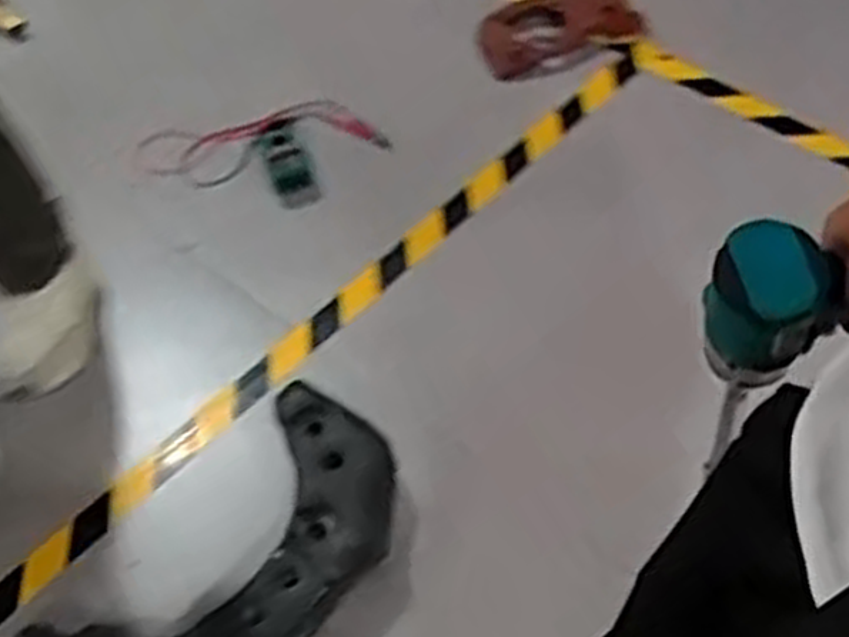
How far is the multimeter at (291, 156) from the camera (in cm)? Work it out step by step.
Edges: (271, 119), (306, 205)
Actual span ≈ 14.5 cm
Span in pixels = √((306 − 271)² + (205 − 119)²) = 93 px
Focal length ≈ 1130 px
Distance = focal length × actual span ÷ span in pixels = 1130 × 14.5 ÷ 93 = 176.2 cm
